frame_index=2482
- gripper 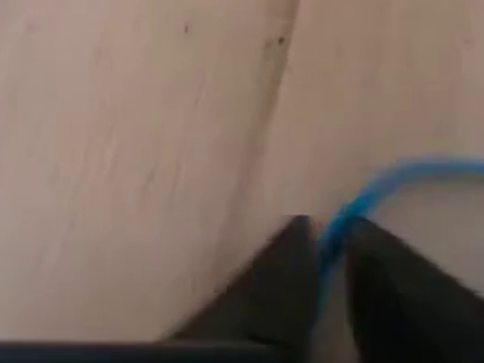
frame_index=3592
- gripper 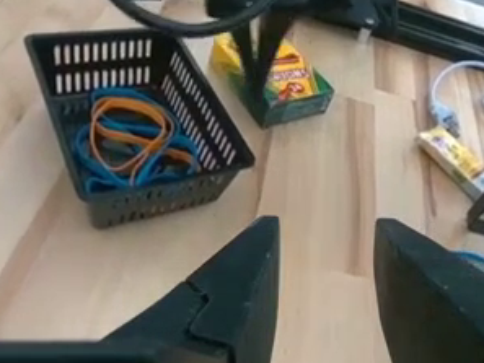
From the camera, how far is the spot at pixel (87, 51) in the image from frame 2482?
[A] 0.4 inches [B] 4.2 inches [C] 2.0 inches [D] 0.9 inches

B

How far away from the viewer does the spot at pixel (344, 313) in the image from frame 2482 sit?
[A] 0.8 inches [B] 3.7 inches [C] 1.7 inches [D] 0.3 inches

B

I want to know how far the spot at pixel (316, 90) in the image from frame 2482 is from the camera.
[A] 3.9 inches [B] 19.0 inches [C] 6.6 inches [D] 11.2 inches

A

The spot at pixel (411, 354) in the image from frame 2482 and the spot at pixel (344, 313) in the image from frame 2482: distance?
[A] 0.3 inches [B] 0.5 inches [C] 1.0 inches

C

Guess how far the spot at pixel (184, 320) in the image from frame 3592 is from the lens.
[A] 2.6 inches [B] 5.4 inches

A

